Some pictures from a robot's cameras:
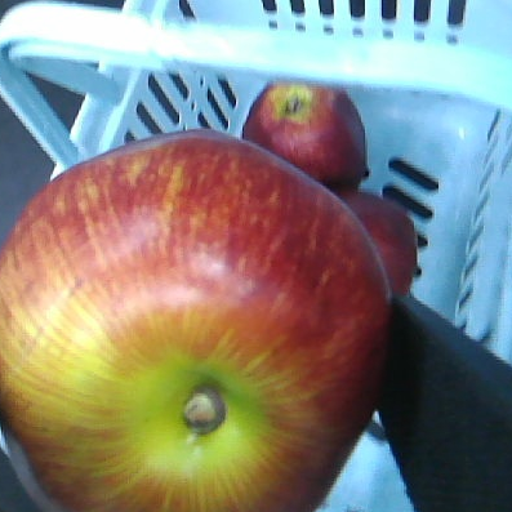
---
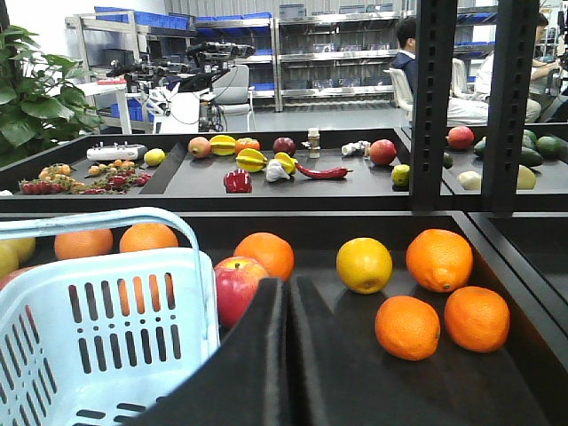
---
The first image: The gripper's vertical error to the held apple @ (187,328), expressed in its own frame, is 1.6 centimetres up.
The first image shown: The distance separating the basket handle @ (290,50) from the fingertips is 8.9 centimetres.
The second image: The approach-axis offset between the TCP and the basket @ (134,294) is 31.5 centimetres.
